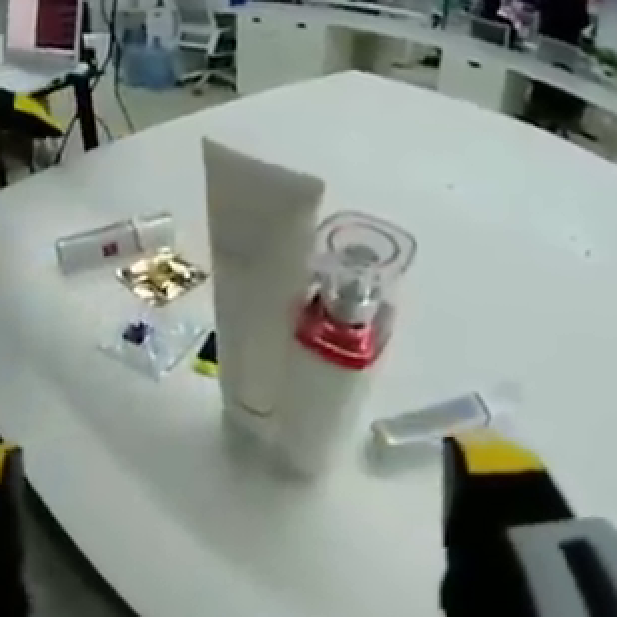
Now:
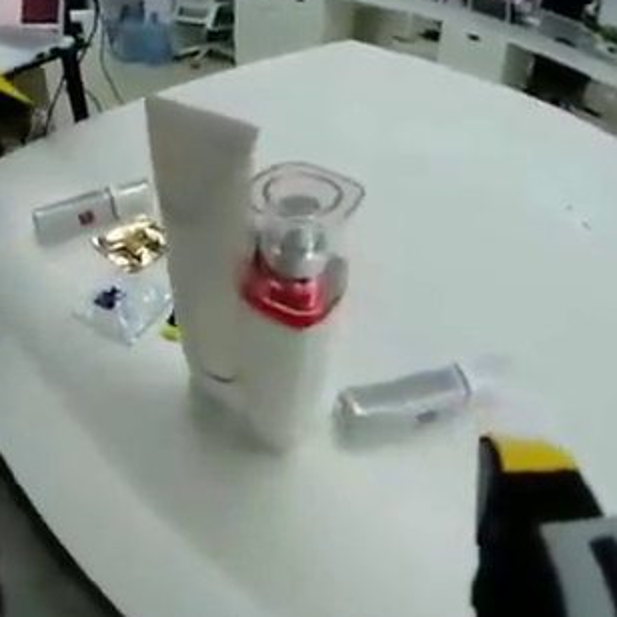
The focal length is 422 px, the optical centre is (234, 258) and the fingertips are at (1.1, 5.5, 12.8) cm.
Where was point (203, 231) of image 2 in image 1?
[257, 275]
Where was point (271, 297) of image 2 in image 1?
[323, 338]
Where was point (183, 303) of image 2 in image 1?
[229, 341]
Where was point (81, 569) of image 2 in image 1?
[109, 585]
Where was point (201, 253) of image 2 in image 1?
[254, 296]
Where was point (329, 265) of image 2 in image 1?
[379, 311]
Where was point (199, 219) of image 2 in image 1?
[254, 264]
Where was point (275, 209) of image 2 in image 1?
[338, 259]
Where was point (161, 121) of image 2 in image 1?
[221, 169]
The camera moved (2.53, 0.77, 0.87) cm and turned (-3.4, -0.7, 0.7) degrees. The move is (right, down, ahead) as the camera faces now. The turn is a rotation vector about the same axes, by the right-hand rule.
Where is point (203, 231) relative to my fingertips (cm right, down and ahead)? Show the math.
Same point in image 1: (257, 275)
Lens distortion: small
With the camera's turn undone = (257, 275) rotated by (3.4, 0.7, -0.7) degrees = (262, 250)
Disparity in x = 262 − 203 = 59 px
Pixels from centre = 262 − 234 = 28 px
Depth = (focal length × move right − pixels from centre × move ahead) ÷ disparity = (422 × 2.53 − 28 × 0.87) ÷ 59 = (1067.66 − 24.36) ÷ 59 = 1043.3 ÷ 59 = 17.7 cm
Right of the camera = (x − centre x) × depth ÷ focal length = (203 − 234) × 17.7 ÷ 422 = -1.3 cm
Down from the camera = (y − centre y) × depth ÷ focal length = (231 − 258) × 17.7 ÷ 422 = -1.1 cm
Offset = (right, down, depth) − fingertips = (-1.3, -1.1, 17.7) − (1.1, 5.5, 12.8) = (-2.4, -6.6, 4.9) cm
Between the fingers? no
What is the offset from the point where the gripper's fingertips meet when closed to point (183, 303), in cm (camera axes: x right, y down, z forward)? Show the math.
Same point in image 1: (229, 341)
Lens distortion: small
With the camera's turn undone = (229, 341) rotated by (3.4, 0.7, -0.7) degrees = (235, 315)
Disparity in x = 235 − 183 = 52 px
Pixels from centre = 235 − 234 = 1 px
Depth = (focal length × move right − pixels from centre × move ahead) ÷ disparity = (422 × 2.53 − 1 × 0.87) ÷ 52 = (1067.66 − 0.87) ÷ 52 = 1066.79 ÷ 52 = 20.5 cm
Right of the camera = (x − centre x) × depth ÷ focal length = (183 − 234) × 20.5 ÷ 422 = -2.5 cm
Down from the camera = (y − centre y) × depth ÷ focal length = (303 − 258) × 20.5 ÷ 422 = 2.2 cm
Offset = (right, down, depth) − fingertips = (-2.5, 2.2, 20.5) − (1.1, 5.5, 12.8) = (-3.6, -3.3, 7.7) cm
Between the fingers? no
